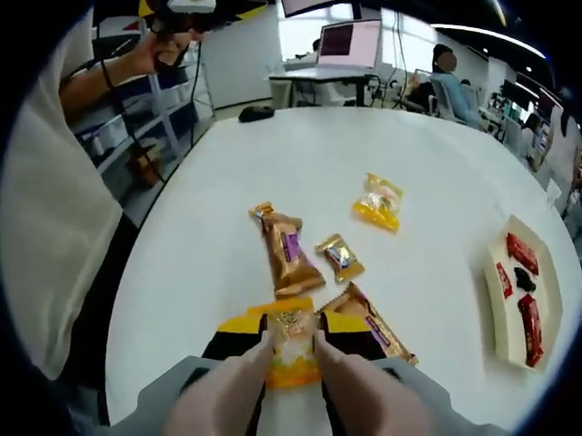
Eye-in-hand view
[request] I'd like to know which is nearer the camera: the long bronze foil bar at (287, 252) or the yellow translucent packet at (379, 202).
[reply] The long bronze foil bar.
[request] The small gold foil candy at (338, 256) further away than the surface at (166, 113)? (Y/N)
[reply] N.
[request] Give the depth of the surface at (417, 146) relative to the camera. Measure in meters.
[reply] 0.303 m.
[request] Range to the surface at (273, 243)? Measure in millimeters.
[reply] 163 mm.
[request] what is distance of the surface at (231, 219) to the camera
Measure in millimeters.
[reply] 209 mm.
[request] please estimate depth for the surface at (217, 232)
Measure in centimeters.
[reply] 19.7 cm.
